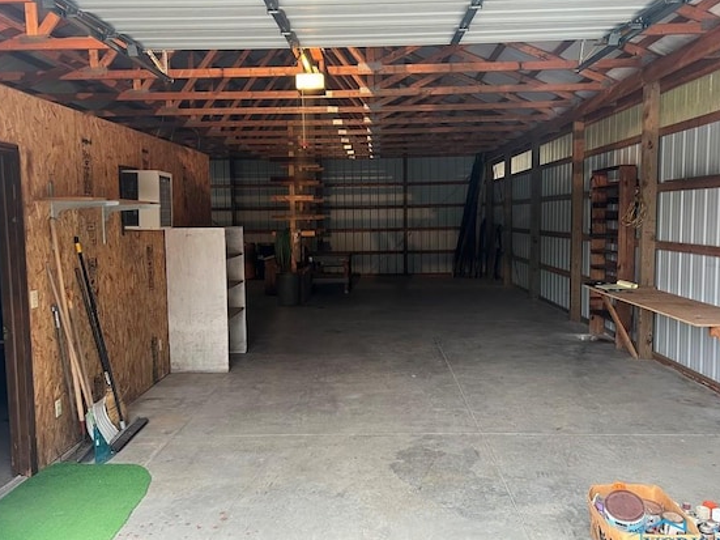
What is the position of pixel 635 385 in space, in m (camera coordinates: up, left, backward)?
(-1.12, -2.68, -5.46)

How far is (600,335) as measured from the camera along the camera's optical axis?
754 centimetres

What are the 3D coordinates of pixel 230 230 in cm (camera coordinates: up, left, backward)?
(49, 160, -693)

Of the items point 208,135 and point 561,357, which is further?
point 208,135

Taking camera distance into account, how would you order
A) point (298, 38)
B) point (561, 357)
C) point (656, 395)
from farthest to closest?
point (561, 357)
point (656, 395)
point (298, 38)

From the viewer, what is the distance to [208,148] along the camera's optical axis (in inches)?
451

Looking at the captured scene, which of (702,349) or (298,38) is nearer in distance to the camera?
(298,38)

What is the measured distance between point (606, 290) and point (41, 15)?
227 inches

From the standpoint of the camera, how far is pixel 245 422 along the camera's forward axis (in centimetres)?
465

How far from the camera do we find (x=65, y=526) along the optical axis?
306cm

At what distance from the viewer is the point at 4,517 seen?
10.4 ft

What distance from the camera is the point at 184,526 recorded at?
3047 millimetres

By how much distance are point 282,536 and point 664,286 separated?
5.02 metres

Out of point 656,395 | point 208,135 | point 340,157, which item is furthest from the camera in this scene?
point 340,157

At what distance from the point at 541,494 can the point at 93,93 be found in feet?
18.8

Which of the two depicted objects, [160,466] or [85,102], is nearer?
[160,466]

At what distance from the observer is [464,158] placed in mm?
15625

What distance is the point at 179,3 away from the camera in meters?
2.95

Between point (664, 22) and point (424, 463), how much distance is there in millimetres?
3906

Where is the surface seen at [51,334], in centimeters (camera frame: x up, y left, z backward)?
(-45, 216, -392)

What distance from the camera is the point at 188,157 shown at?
7079mm

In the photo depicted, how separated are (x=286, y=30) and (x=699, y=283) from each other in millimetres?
4483

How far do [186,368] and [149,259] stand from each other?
1355mm
